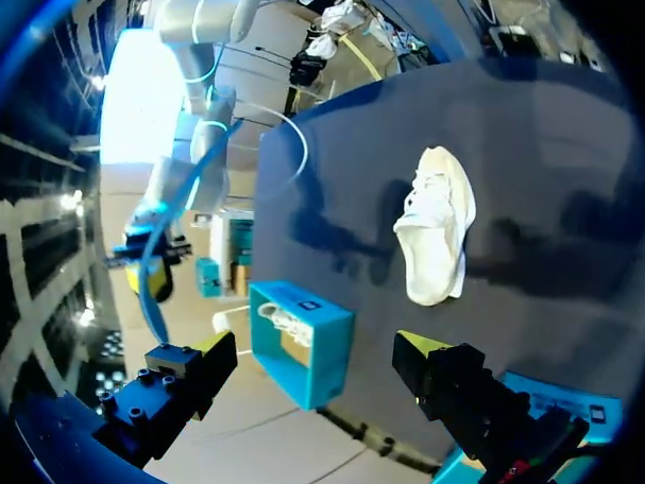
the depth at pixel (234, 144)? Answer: roughly 1.90 m
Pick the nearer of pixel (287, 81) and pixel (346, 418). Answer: pixel (346, 418)
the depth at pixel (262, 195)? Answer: roughly 0.98 m
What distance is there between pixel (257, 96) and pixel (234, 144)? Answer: roughly 0.60 m
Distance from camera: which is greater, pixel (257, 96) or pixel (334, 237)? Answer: pixel (257, 96)
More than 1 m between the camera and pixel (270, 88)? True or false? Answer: true
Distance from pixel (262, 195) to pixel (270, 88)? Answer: roughly 1.74 m
